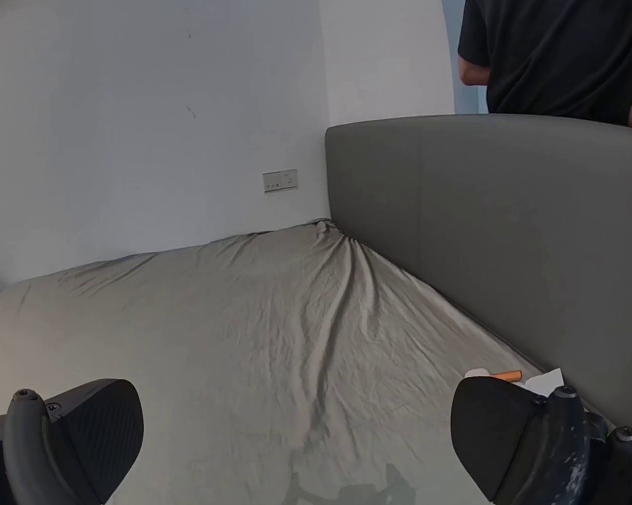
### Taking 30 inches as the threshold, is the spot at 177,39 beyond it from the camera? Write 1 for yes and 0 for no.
1

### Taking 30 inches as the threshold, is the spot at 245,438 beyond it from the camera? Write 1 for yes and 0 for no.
0

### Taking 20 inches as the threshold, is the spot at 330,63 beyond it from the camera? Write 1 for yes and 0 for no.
1

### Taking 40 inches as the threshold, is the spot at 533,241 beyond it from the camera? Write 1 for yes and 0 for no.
0

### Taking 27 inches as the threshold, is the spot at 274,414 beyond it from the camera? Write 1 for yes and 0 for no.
0

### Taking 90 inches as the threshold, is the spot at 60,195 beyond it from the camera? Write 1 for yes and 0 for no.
0

